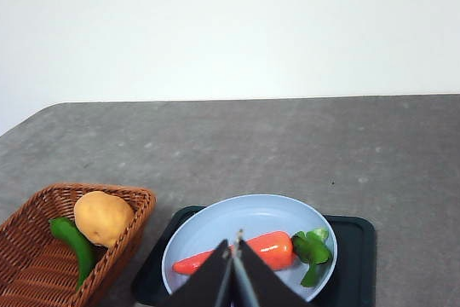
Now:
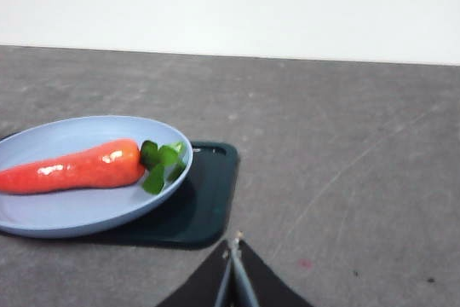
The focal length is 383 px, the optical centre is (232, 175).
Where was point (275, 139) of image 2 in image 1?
[409, 208]
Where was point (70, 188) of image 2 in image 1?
hidden
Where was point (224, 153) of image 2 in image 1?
[361, 230]
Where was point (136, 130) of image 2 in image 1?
[281, 208]
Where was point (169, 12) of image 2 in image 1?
[290, 63]
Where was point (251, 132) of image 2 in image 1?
[384, 199]
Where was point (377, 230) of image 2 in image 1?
out of view
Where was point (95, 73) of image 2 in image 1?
[230, 131]
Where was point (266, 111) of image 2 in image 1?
[395, 171]
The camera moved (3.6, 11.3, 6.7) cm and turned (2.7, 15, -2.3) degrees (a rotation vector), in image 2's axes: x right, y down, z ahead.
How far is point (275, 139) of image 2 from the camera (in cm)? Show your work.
Same point in image 1: (409, 208)
Lens distortion: small
Corrected for the turn = (409, 208) rotated by (-2.7, -15, 2.3) degrees = (297, 228)
Parallax in y = 228 - 139 = 89 px
Pixels from centre = 228 - 175 = 53 px
Depth = (focal length × move down - pixels from centre × move ahead) / parallax = (383 × 11.3 - 53 × 6.7) / 89 = (4327.9 - 355.1) / 89 = 3972.8 / 89 = 44.6 cm
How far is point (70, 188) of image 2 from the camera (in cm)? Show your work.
Same point in image 1: hidden, so can't triangulate
Depth by eye ≈ 34.4 cm
